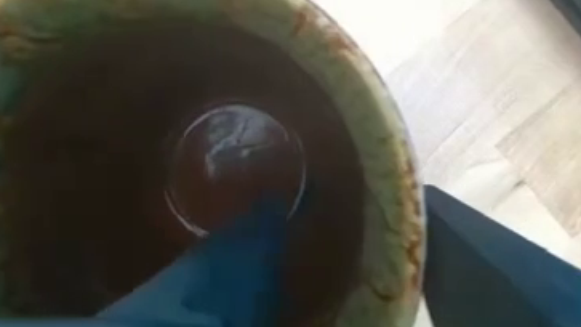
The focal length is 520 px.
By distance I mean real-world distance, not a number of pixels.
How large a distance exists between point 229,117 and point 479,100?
9.7cm

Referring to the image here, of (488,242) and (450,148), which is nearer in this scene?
(488,242)

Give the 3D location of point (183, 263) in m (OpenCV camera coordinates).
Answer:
(-0.014, 0.013, 0.070)

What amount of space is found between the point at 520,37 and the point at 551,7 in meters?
0.017

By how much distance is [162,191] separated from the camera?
0.178 m

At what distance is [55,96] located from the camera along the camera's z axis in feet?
0.389

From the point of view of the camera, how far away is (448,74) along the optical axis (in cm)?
19.9

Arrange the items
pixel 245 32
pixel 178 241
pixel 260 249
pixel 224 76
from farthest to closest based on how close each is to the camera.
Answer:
pixel 178 241, pixel 224 76, pixel 245 32, pixel 260 249

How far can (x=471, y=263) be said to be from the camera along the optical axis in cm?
7.8

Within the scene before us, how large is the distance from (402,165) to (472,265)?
0.019 metres

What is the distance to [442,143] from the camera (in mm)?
201

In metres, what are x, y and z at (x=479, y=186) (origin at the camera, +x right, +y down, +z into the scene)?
(0.074, 0.009, 0.202)

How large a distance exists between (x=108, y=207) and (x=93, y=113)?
0.032 meters

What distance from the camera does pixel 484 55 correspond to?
19.8cm

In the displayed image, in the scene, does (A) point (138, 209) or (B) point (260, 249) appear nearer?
(B) point (260, 249)

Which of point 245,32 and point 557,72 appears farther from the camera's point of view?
point 557,72

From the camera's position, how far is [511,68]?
0.198 metres

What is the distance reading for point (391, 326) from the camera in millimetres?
88

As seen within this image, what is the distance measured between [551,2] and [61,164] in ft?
0.600

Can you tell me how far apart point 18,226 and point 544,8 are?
0.193 m

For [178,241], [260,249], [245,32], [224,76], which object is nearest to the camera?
[260,249]

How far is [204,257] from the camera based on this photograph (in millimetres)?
72

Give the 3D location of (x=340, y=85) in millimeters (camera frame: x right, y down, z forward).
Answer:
(9, -14, 91)
